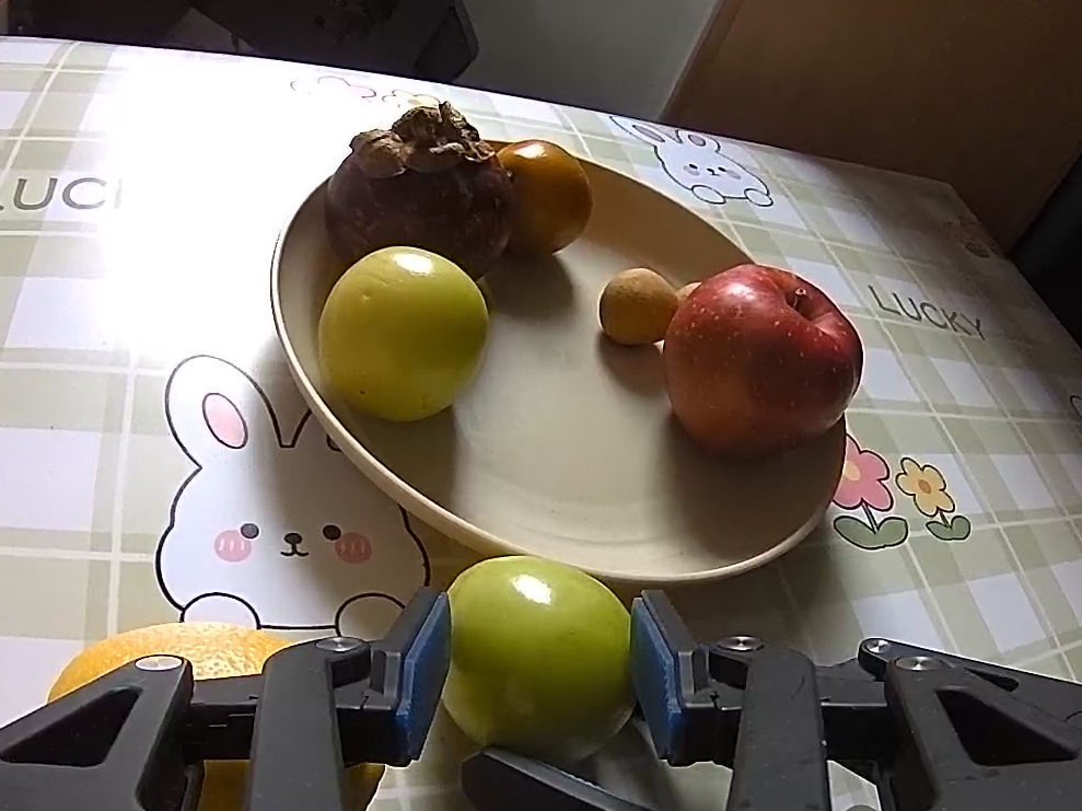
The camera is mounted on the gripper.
If you tore the picture into two strips with a vertical tear separating the mangosteen from the red apple, which strip would the red apple be on, the left or right strip? Answer: Right
To move the red apple onto the spot of the yellow-green fruit at pixel [403, 331] by the shortest path, which way does it go in the image, left or right? Answer: Left
In a depth visualization where nearer surfaces are drawn brighter, which would appear brighter, the green fruit at pixel [537, 657] or the red apple? Answer: The green fruit
If this photo were mirrored horizontally, would the small brown fruit at pixel [638, 303] appear to the left or right of the yellow-green fruit at pixel [403, 331]? Answer: Left
